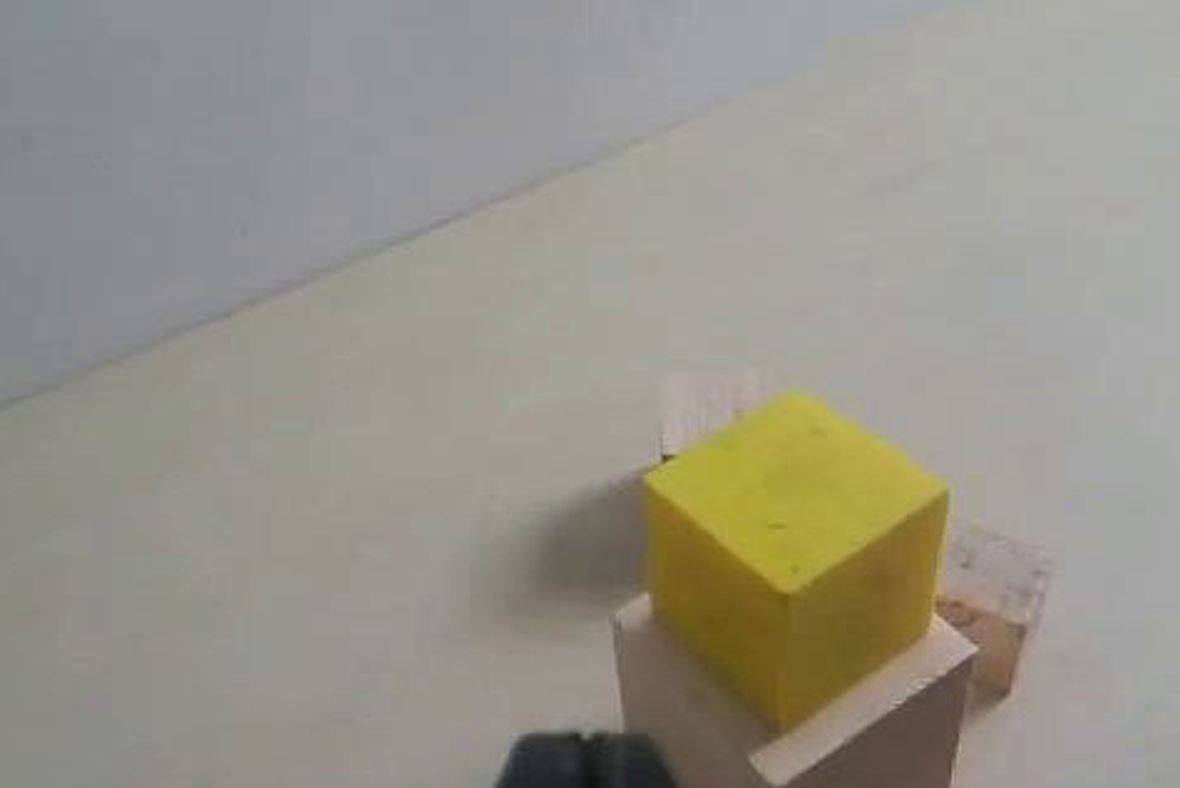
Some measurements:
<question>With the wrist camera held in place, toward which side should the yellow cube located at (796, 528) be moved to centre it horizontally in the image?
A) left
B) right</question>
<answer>A)</answer>
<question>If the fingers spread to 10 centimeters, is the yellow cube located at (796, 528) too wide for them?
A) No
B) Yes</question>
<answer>A)</answer>
